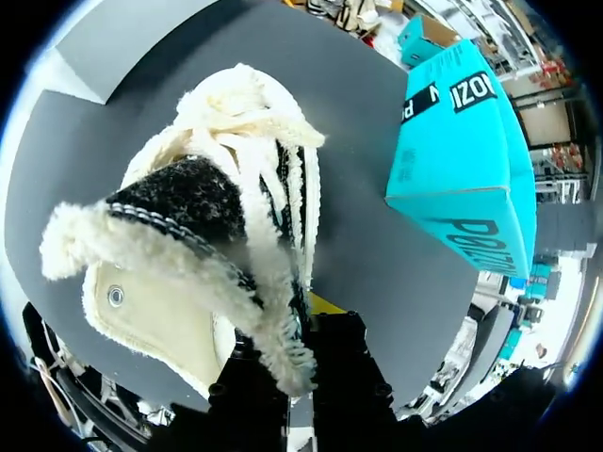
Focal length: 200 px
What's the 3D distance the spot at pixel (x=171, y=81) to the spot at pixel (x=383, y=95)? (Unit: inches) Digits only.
11.4
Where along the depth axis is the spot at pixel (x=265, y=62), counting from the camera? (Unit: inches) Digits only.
7.1
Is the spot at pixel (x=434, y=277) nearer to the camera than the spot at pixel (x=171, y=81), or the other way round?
spot at pixel (x=171, y=81)
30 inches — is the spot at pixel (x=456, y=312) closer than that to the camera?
yes
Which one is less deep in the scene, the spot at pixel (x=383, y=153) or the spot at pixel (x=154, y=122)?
spot at pixel (x=154, y=122)
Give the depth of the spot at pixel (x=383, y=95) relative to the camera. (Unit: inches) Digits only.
9.2
